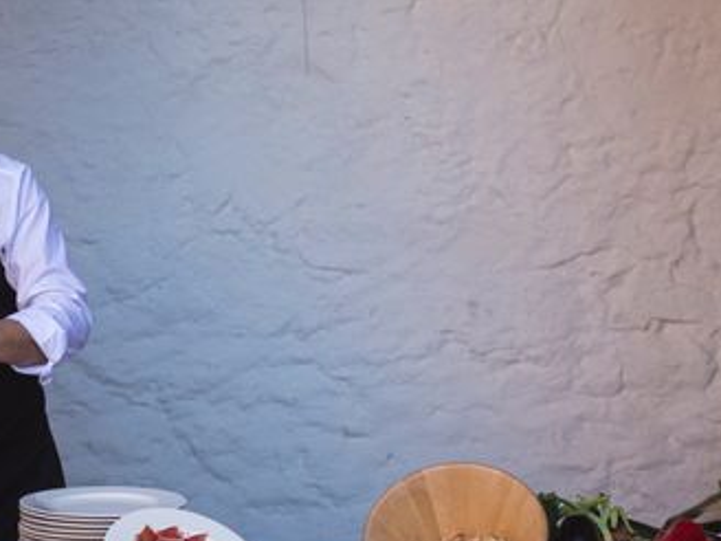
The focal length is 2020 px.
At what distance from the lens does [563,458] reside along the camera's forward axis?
20.5ft

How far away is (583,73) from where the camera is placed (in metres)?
6.16

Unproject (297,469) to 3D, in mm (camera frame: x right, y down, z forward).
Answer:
(-193, 614, 6212)

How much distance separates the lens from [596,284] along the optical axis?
20.4 feet

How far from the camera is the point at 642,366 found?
6253 millimetres

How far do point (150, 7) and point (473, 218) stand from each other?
1.17 m

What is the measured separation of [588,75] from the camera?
616 centimetres

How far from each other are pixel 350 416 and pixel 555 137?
106cm

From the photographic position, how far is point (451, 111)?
6144mm

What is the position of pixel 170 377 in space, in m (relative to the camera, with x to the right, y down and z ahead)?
(-0.58, 0.33, 6.18)

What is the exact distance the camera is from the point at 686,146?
20.3ft

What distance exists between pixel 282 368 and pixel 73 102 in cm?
103

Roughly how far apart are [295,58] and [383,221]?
0.56 meters

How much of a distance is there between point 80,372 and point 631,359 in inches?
66.9

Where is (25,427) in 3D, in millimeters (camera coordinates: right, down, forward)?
(-809, 379, 4840)

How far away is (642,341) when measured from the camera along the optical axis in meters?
6.25

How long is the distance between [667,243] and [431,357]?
800 millimetres

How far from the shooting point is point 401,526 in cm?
423
